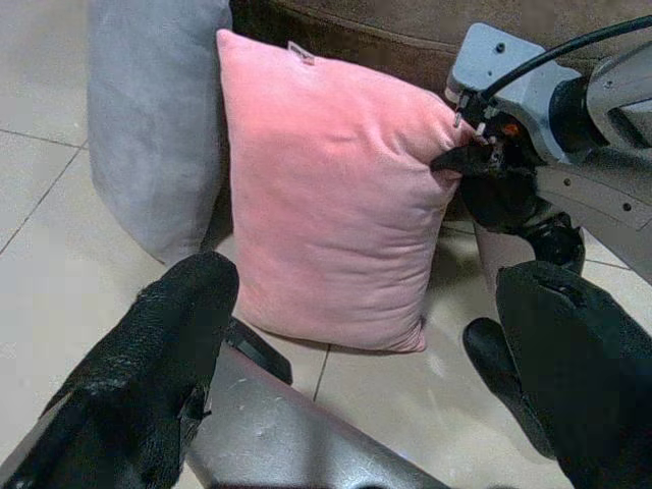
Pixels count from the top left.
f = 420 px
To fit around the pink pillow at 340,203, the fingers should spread 22.8cm.
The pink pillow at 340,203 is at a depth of 39.8cm.
